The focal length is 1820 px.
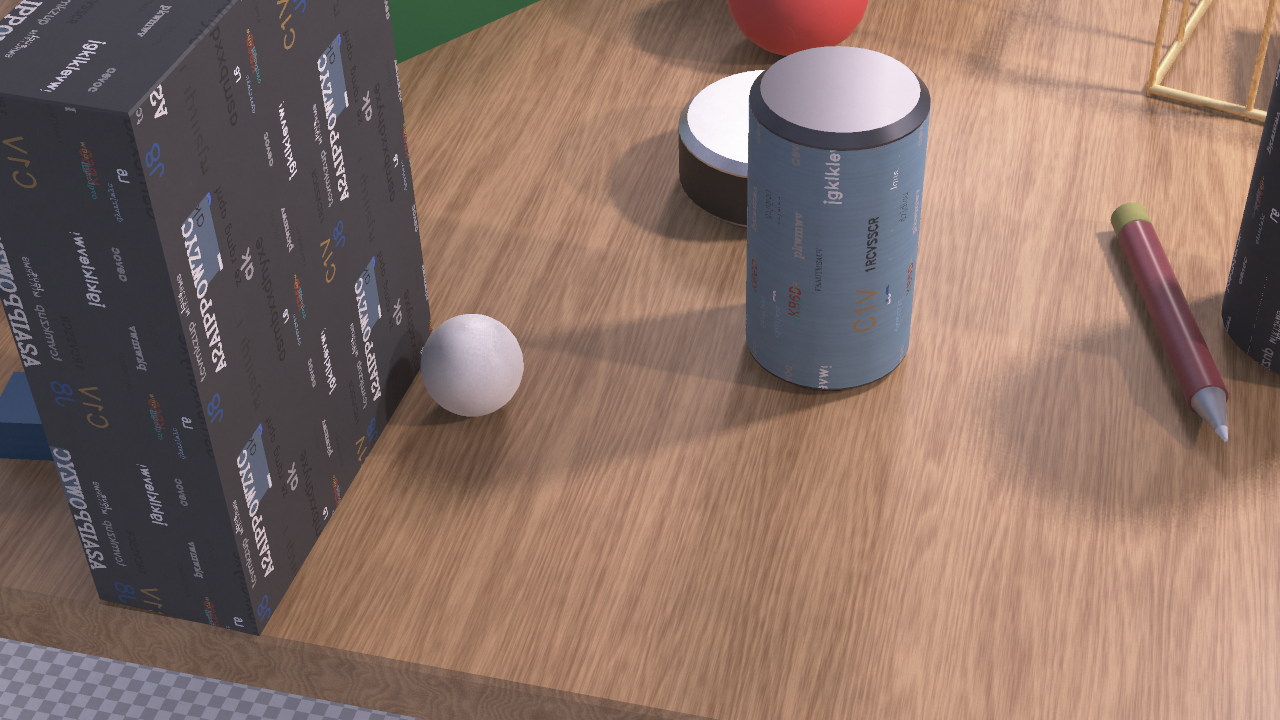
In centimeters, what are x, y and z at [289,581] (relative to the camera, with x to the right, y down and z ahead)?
(-12.5, 7.9, 64.7)

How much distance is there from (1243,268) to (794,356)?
7.02 inches

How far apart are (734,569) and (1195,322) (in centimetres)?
22.1

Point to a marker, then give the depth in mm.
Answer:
[1172, 316], 726 mm

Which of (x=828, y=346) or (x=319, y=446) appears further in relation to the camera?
(x=828, y=346)

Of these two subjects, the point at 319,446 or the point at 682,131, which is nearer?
the point at 319,446

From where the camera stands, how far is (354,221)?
2.123ft

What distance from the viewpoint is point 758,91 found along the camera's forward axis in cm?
66.3

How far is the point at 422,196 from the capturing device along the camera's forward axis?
0.83m

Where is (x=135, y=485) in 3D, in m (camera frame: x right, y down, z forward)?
(-0.165, 0.041, 0.597)

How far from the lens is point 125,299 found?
0.54 metres

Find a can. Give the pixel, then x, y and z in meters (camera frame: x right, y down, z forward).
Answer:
(833, 215), at (0.070, -0.052, 0.659)

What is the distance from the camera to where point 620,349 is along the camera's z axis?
0.74 metres

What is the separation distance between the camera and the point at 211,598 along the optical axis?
2.050 feet

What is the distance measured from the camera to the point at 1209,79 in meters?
0.88

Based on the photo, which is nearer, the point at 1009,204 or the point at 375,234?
the point at 375,234

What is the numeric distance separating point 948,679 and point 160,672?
4.532 feet

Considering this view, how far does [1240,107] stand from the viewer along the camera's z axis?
0.85 meters

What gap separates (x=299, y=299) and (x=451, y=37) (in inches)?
13.65
